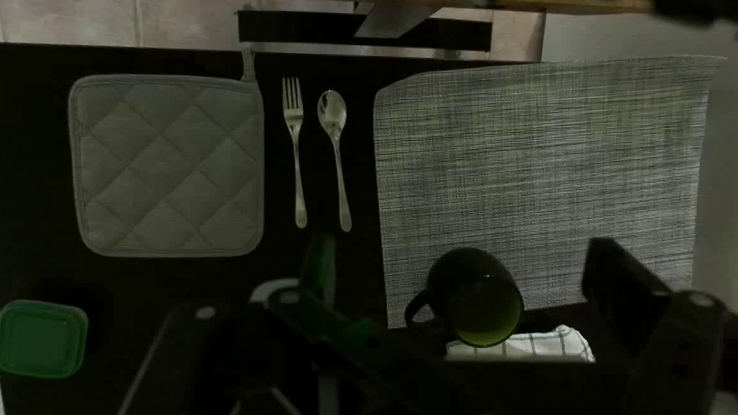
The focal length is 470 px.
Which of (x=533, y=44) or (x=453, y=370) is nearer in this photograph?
(x=453, y=370)

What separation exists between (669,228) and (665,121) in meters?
0.147

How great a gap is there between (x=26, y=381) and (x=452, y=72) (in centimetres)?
64.7

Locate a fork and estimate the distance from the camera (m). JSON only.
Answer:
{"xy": [297, 145], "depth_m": 0.555}

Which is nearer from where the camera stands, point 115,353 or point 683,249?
point 115,353

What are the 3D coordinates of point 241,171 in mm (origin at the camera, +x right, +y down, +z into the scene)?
(-151, -42, 550)

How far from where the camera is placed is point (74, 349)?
1.789ft

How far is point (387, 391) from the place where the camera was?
3.14 inches

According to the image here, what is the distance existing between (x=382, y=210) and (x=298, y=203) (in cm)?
10.4

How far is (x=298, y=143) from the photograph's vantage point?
1.821ft

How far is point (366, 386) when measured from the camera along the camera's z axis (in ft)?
0.275

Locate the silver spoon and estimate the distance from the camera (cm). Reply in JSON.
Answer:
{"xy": [337, 157], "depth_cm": 56.2}

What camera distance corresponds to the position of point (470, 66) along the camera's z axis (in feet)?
1.836

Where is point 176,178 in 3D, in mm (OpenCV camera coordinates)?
(-224, -33, 543)

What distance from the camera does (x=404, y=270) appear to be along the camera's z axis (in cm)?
61.0

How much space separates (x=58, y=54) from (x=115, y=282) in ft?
0.867

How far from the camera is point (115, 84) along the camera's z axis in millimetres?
510

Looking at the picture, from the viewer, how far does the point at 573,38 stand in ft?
3.689

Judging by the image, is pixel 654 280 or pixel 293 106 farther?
pixel 293 106
